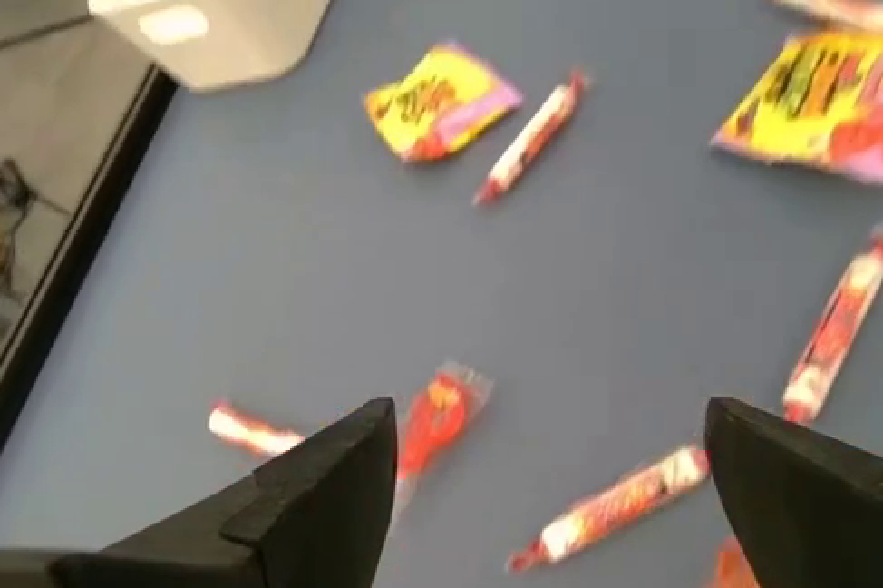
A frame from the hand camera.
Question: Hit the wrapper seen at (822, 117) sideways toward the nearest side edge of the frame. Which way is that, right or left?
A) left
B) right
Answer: B

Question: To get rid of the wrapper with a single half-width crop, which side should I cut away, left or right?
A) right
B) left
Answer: A

